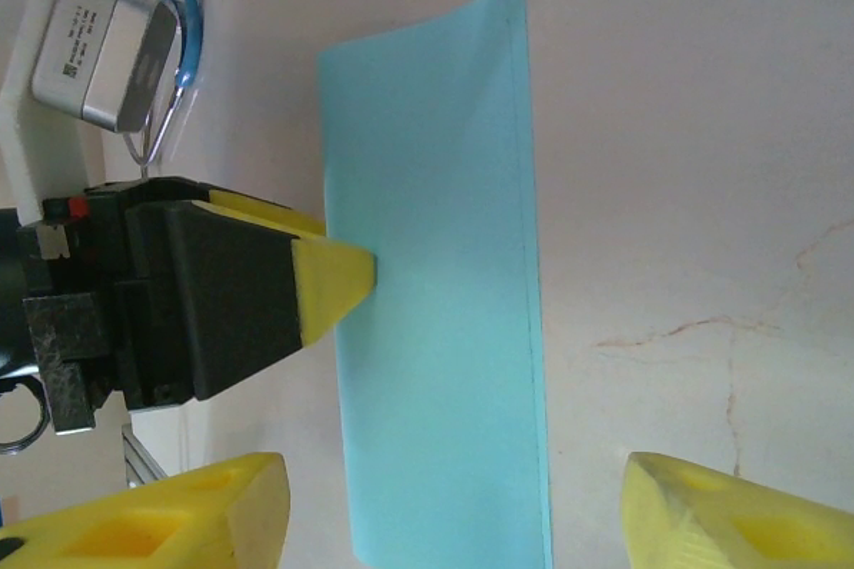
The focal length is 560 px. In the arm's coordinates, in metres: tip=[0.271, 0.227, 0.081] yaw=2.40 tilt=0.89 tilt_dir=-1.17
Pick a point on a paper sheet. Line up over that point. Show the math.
Paper sheet: at (427, 102)
Going straight down, the gripper lands at: (665, 391)
Gap right in the picture: about -0.092 m
Gap up in the picture: about 0.081 m
Picture right, in the arm's axes = (cos(yaw), sin(yaw)) = (cos(2.40), sin(2.40)) = (-0.737, 0.675)
Picture up, in the arm's axes = (-sin(yaw), cos(yaw)) = (-0.675, -0.737)
Move = gap right * picture right + gap up * picture up = -0.092 * (-0.737, 0.675) + 0.081 * (-0.675, -0.737) = (0.013, -0.122) m
Target = tip + move = (0.271, 0.227) + (0.013, -0.122) = (0.284, 0.105) m
Length of the move = sqrt(0.013^2 + (-0.122)^2) = 0.123 m
Lined up already (within 0.02 m)? 0.123 >= 0.02, so no
